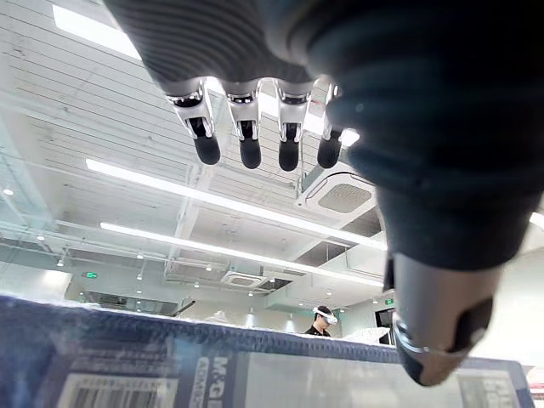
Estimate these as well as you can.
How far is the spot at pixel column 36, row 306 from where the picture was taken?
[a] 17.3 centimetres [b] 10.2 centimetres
b
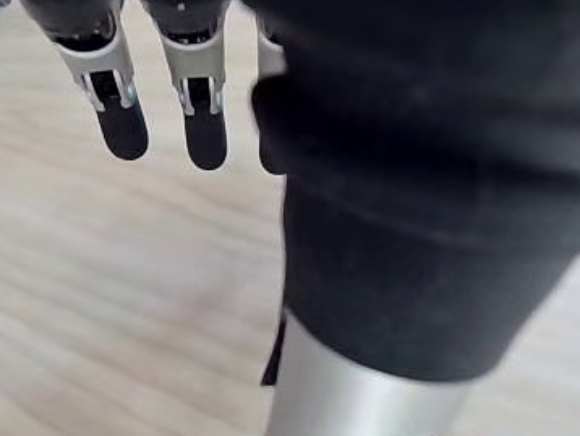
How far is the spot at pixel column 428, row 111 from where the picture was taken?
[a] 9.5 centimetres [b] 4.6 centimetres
b
